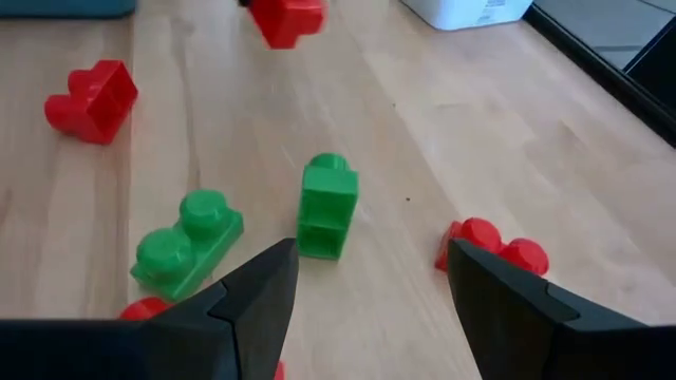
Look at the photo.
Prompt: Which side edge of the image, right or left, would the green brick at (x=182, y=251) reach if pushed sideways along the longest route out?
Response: Right.

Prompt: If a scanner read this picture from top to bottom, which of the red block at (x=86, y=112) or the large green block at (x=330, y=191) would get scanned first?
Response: The red block.

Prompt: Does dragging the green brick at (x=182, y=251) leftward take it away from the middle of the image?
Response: Yes.

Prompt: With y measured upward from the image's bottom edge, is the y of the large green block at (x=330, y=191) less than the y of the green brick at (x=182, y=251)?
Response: No.

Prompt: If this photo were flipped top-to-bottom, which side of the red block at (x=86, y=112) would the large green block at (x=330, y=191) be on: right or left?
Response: Right.

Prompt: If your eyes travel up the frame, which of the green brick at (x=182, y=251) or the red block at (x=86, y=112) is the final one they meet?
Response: The red block.

